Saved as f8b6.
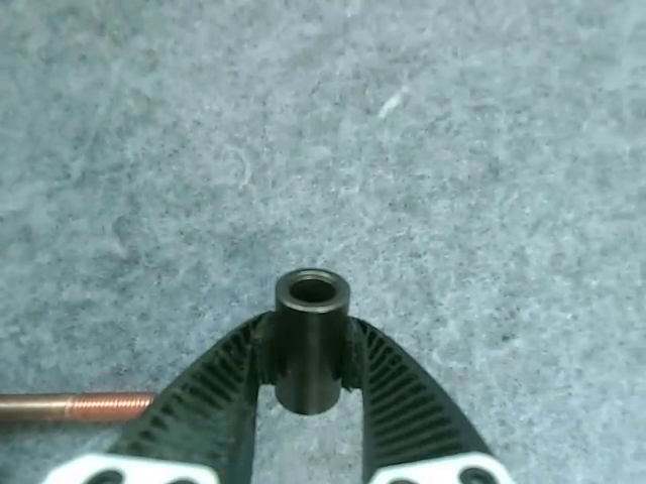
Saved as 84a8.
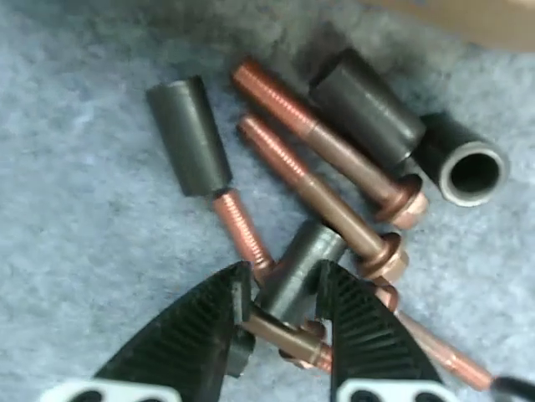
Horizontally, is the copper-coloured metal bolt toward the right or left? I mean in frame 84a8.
right

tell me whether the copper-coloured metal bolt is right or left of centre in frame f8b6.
left

